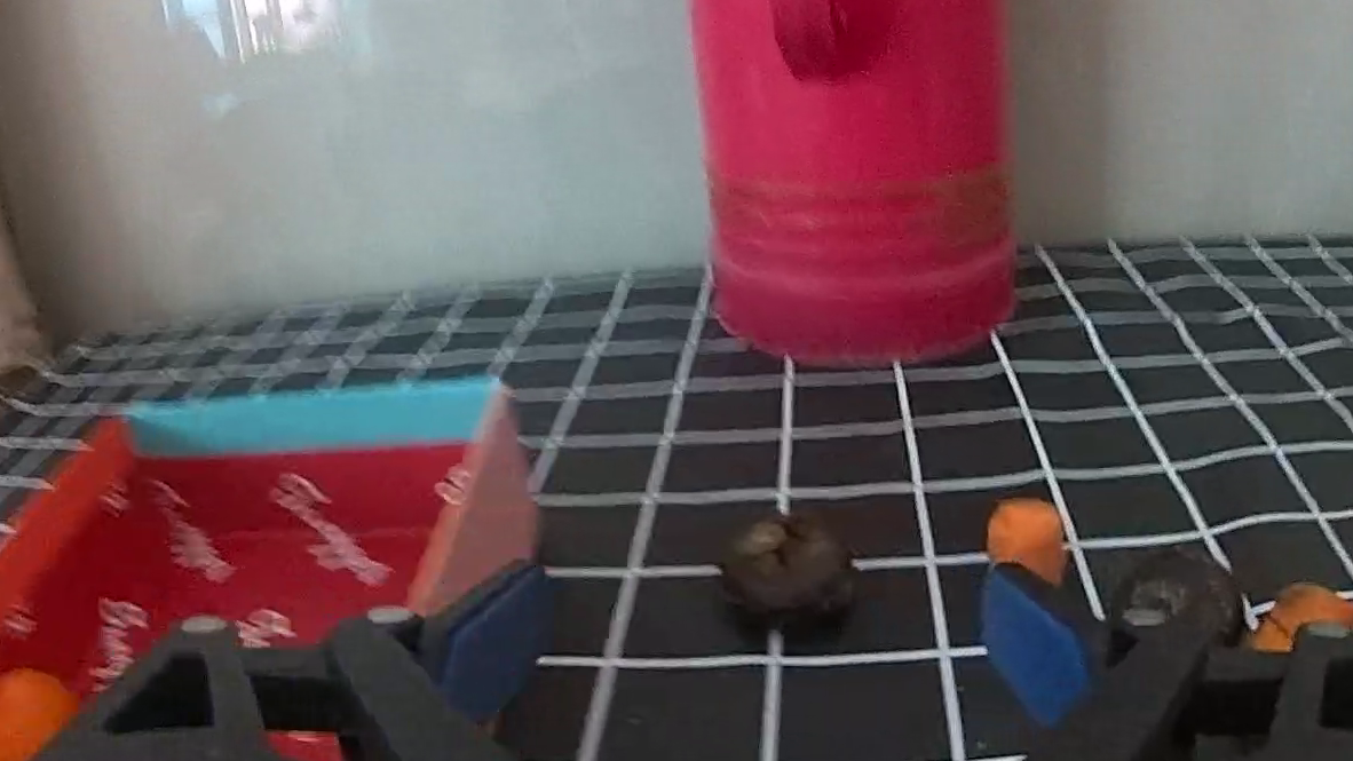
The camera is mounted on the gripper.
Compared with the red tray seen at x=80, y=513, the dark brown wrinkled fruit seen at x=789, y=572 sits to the right in the photo.
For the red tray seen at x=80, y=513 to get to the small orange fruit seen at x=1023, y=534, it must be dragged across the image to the right.
